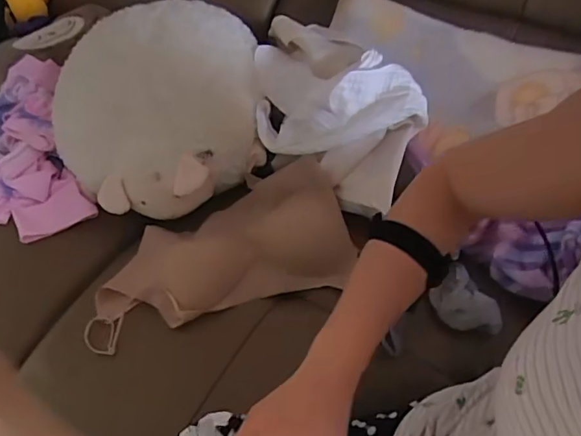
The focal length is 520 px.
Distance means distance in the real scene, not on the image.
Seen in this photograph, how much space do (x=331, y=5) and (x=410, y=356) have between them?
25.63 inches

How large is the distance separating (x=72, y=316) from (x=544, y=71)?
710mm

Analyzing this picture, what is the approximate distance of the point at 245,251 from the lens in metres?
0.705

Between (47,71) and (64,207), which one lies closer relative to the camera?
(64,207)

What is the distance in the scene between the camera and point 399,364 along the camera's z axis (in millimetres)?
618

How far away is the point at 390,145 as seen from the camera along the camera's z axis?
0.713 metres

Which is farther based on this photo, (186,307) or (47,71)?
(47,71)

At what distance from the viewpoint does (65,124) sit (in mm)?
773

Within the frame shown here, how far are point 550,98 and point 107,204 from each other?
61.9 cm

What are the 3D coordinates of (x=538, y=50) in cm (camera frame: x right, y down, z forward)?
(33.2, -22.5, 69.8)

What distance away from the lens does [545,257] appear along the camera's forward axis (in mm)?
623

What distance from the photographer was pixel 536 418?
0.278 m

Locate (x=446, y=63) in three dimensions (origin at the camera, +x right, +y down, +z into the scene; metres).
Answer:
(0.220, -0.218, 0.733)

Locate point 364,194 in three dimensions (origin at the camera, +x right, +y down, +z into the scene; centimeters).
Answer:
(9.7, -3.1, 68.6)

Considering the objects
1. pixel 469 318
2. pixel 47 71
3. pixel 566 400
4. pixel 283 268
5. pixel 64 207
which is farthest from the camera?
pixel 47 71

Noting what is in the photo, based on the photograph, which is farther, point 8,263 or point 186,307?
point 8,263

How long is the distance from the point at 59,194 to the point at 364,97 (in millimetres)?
484

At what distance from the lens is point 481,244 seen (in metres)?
0.669

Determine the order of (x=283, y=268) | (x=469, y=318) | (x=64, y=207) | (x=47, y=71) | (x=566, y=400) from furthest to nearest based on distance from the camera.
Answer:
(x=47, y=71), (x=64, y=207), (x=283, y=268), (x=469, y=318), (x=566, y=400)

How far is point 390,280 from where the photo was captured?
450mm

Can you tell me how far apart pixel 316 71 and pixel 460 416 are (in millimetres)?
460

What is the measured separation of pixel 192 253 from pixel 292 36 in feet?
1.169

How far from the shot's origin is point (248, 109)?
30.44 inches
